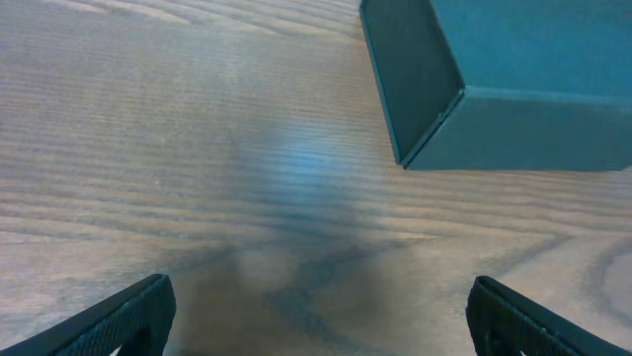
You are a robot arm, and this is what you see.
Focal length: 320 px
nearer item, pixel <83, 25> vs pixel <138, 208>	pixel <138, 208>
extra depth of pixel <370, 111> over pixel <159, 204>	69 millimetres
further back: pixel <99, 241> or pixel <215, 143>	pixel <215, 143>
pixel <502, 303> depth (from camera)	78 millimetres
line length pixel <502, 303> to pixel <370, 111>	194 millimetres
